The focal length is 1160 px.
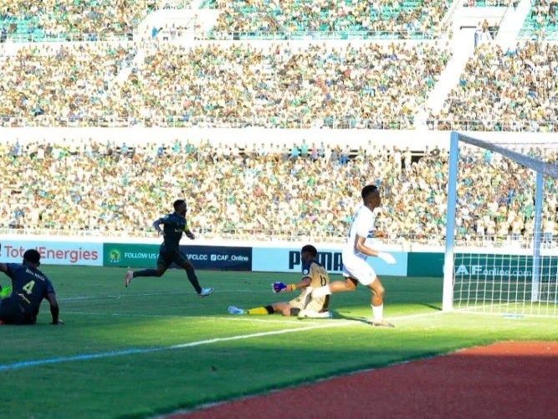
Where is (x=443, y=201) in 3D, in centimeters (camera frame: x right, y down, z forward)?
(654, -32, 4623)

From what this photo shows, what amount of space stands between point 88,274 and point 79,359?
962 inches

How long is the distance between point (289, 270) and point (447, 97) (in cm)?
1219

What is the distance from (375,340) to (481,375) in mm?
3295

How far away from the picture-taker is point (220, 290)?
27.8 m

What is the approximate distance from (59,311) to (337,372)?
8.49 m

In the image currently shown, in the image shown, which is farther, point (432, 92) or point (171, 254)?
point (432, 92)

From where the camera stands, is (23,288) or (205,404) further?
(23,288)

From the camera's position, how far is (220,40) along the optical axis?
5618cm

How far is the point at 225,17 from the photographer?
58214mm

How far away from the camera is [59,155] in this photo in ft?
171

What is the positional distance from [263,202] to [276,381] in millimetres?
37238

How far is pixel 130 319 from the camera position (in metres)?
17.7

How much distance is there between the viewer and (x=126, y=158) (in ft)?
169

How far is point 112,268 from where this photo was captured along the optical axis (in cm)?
4261

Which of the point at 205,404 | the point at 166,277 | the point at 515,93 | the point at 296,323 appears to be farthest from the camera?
the point at 515,93

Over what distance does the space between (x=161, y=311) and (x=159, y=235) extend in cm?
2582

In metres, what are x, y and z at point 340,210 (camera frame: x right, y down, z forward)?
(2.43, 0.05, 46.38)

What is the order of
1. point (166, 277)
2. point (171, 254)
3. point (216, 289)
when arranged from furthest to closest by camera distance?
point (166, 277) > point (216, 289) > point (171, 254)

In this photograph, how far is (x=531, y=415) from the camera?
9.31 m

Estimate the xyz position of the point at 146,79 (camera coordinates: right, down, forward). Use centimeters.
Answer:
(-621, -611, 5468)

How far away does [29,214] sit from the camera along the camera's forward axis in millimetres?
49981

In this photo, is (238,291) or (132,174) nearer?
(238,291)
